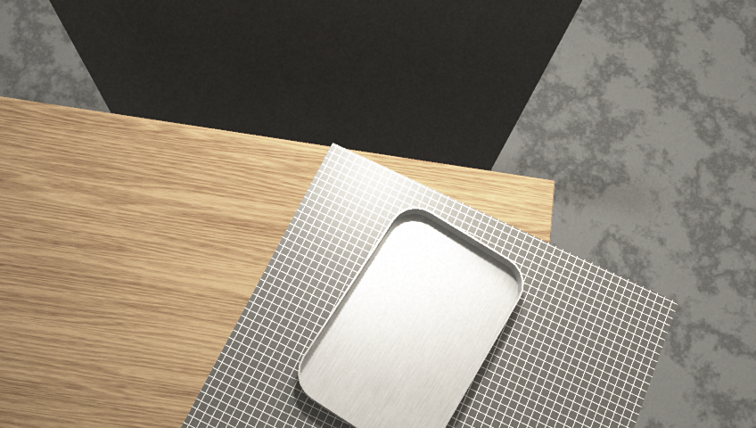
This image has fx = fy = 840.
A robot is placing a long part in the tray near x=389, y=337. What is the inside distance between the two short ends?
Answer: 28.8 cm.
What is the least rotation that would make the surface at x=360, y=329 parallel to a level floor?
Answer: 0°.
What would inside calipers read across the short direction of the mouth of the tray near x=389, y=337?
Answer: 19.3 cm.
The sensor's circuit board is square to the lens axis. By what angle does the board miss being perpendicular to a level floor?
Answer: 71°.
